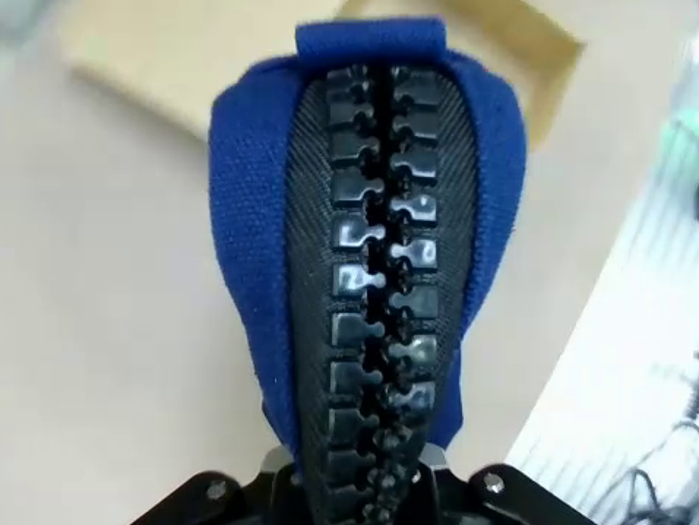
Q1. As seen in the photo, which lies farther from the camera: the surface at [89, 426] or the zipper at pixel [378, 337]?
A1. The surface at [89, 426] is the farther one.

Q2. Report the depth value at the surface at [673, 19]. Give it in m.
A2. Its depth is about 0.503m.

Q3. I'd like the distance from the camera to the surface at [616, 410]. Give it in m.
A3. The depth is 0.625m.

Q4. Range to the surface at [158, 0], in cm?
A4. Estimated at 36.3cm.

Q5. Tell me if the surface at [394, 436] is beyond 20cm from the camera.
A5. no

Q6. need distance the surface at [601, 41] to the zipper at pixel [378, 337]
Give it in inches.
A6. I get 21.5in.

